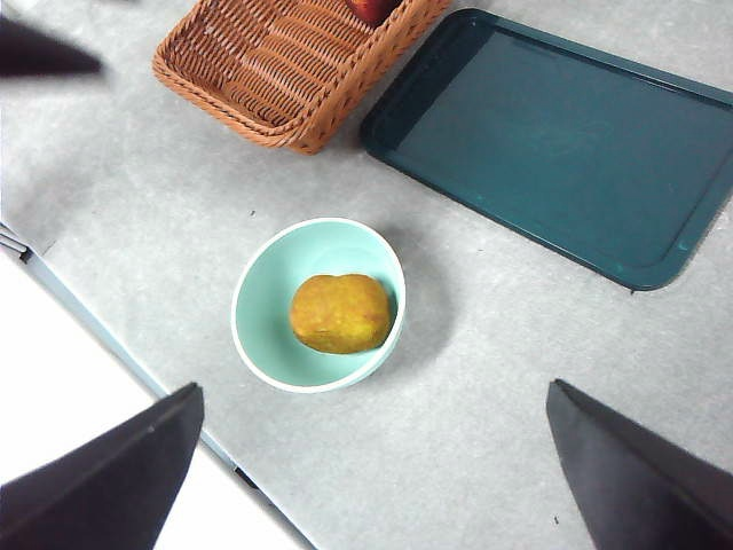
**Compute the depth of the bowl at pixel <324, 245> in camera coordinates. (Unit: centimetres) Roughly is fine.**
About 39 cm

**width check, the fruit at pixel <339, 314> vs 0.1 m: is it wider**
No

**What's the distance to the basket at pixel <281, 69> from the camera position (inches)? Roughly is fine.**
About 19 in

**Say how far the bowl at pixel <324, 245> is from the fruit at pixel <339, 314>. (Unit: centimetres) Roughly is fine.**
About 7 cm

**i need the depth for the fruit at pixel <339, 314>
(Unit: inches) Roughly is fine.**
About 13 in

